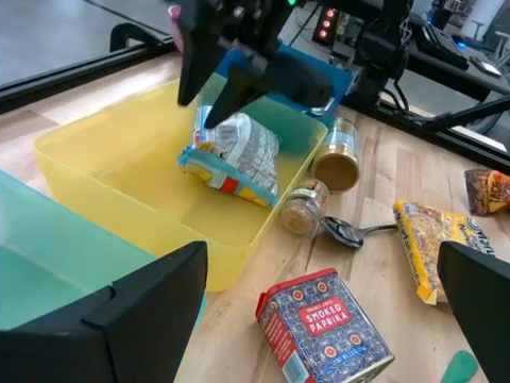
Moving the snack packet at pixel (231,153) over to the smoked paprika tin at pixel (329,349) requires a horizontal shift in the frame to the right.
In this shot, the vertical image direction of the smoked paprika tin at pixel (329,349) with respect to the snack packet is down.
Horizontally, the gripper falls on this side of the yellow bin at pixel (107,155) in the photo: right
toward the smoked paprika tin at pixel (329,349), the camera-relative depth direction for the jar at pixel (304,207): closer
